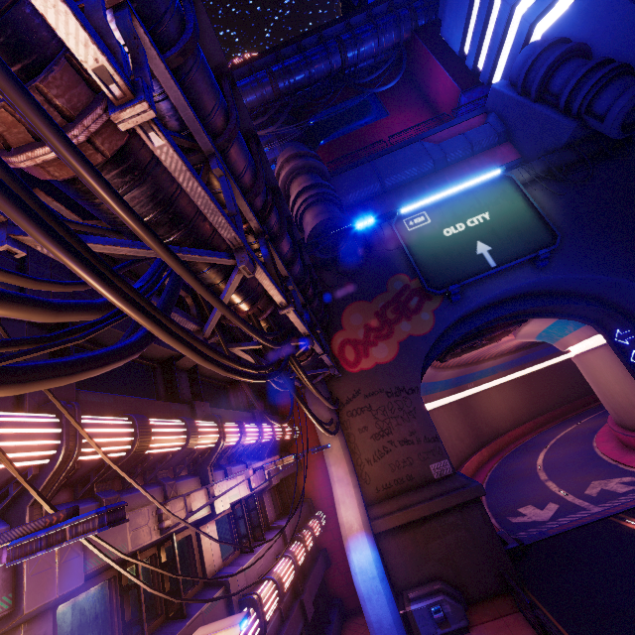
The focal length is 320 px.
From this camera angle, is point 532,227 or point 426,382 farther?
point 426,382

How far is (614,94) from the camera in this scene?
16.0m

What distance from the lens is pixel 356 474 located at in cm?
1430

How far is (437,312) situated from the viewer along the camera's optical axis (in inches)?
700

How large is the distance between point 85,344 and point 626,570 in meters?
19.9

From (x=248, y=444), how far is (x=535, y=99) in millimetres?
25579

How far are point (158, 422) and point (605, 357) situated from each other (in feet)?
93.1

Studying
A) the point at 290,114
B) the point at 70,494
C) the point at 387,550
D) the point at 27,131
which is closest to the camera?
the point at 27,131

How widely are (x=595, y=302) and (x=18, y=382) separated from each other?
81.9 ft

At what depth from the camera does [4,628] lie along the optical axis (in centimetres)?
394

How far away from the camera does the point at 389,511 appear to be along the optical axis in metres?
14.8

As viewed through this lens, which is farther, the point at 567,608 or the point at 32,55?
the point at 567,608

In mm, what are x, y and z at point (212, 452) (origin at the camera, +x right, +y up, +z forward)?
(-3096, -4006, 9391)

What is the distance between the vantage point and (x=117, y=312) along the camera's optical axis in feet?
9.44

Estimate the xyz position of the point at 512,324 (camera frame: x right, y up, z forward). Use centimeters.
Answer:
(1362, -52, 2219)

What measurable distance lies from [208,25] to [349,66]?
39228 millimetres

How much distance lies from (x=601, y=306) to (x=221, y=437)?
22074mm

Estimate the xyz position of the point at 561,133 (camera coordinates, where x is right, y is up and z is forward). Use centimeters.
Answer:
(1436, 1085, 1872)

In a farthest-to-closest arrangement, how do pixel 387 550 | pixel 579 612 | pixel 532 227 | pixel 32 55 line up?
pixel 532 227, pixel 387 550, pixel 579 612, pixel 32 55

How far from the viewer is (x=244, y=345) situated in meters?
8.27

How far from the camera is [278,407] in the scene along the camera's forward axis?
1970 cm

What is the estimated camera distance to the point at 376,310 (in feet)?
60.6

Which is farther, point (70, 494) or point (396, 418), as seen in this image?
point (396, 418)
